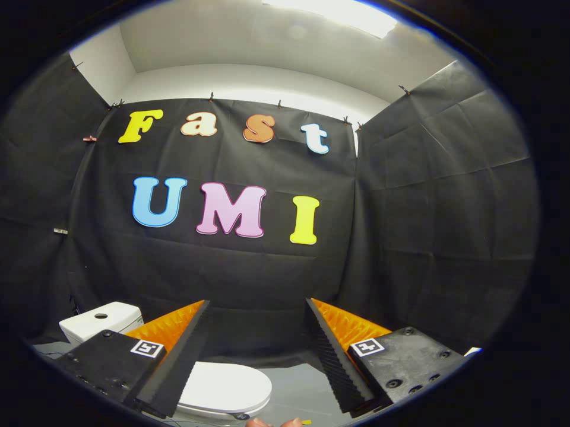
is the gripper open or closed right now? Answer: the gripper is open, with its two jaws spread apart.
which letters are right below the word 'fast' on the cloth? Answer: the letters u, m and i are below it.
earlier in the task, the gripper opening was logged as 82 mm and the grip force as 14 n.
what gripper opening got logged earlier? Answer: the gripper opening was logged as 82 mm.
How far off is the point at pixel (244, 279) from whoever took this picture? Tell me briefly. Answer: The depth is 0.949 metres.
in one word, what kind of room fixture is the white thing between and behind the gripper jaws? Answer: toilet
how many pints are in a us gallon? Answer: there are 8 pints in a us gallon.
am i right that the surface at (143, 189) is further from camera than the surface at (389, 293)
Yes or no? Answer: Yes
